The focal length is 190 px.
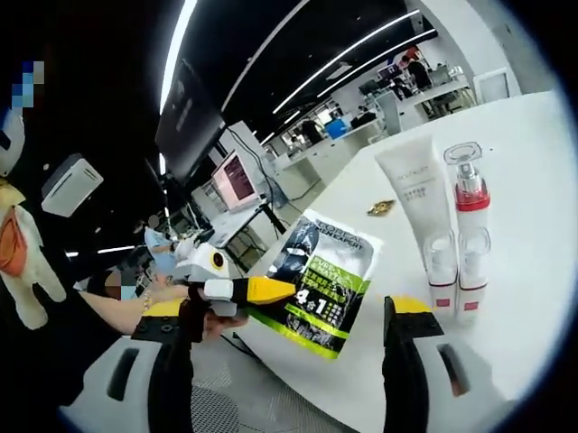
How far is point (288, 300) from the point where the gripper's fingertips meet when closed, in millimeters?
63

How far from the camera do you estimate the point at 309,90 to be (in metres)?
4.703

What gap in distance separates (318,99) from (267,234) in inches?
187.98

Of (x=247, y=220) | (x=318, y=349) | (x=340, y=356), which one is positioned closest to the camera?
(x=318, y=349)

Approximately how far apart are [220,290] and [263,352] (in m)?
0.183

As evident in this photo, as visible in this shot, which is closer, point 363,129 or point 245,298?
point 245,298

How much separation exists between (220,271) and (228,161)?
0.618m

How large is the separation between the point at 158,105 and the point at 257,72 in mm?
2029

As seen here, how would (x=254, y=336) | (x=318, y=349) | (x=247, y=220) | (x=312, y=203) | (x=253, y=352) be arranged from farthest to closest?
(x=312, y=203) → (x=247, y=220) → (x=254, y=336) → (x=253, y=352) → (x=318, y=349)

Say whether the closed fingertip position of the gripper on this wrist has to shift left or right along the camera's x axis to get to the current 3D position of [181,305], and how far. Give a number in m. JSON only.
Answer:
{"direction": "left", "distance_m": 0.071}

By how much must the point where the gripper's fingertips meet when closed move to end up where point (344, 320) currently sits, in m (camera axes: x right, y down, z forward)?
(0.045, 0.044, 0.032)

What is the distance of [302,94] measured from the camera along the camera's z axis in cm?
474.8

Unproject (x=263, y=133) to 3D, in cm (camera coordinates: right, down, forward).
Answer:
(-67.0, -244.4, 518.3)

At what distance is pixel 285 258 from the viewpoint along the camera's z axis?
22.0 cm

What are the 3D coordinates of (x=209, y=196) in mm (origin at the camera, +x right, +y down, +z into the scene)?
(-2014, -566, 4759)

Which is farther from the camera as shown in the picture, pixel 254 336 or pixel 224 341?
pixel 224 341

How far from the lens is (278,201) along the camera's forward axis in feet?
13.700

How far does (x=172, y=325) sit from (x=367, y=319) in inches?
9.65

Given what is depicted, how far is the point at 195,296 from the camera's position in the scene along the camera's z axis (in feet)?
0.665

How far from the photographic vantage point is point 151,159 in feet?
9.976

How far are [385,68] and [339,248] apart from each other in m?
5.505

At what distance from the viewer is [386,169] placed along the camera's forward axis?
0.521 feet

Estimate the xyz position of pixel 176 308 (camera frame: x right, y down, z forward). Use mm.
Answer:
(-61, 50, 85)

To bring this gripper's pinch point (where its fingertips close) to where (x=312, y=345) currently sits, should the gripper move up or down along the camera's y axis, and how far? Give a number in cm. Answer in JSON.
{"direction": "down", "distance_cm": 6.6}

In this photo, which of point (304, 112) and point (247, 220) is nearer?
point (247, 220)

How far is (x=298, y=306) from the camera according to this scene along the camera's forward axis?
17.7 cm

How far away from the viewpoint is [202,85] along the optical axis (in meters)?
0.488
